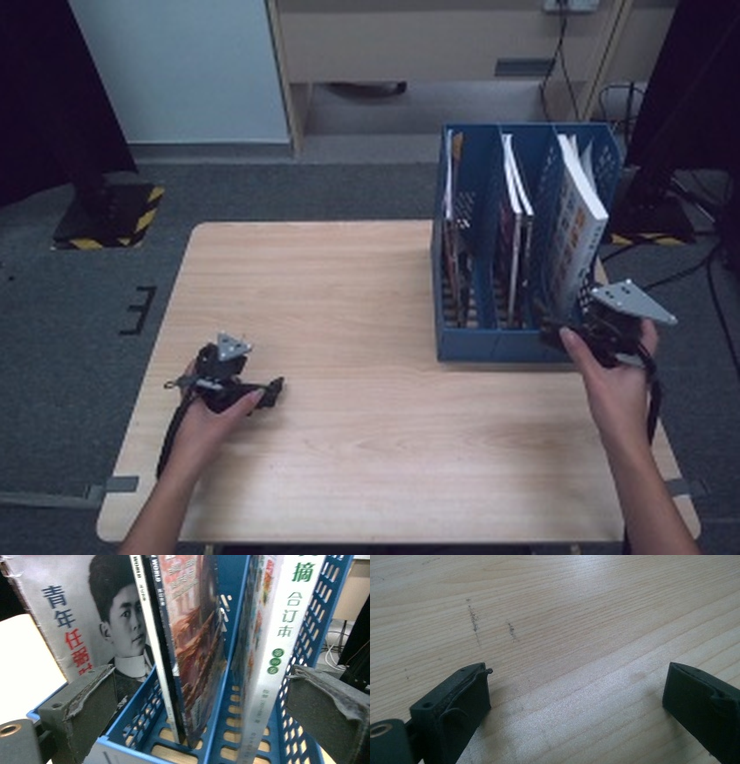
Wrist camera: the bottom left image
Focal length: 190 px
whether the white book at (279, 642) is farther from the viewer than point (216, 747)
Return a boolean. Answer: False
whether point (165, 619) is farther from the viewer than point (143, 691)
Return a boolean. Answer: False
whether point (99, 632) is farther from the viewer than point (177, 682)
Return a boolean. Answer: True
whether point (99, 697) is farther from the viewer than point (116, 606)
Return a boolean. Answer: False
What's the straight distance from the white book at (279, 642) over to point (216, 747)? I need it in cm. A rough figure will do. Answer: Roughly 17 cm
Q: distance between point (99, 697) and point (177, 682)? I need it in cm. A rough figure will do. Answer: Roughly 10 cm
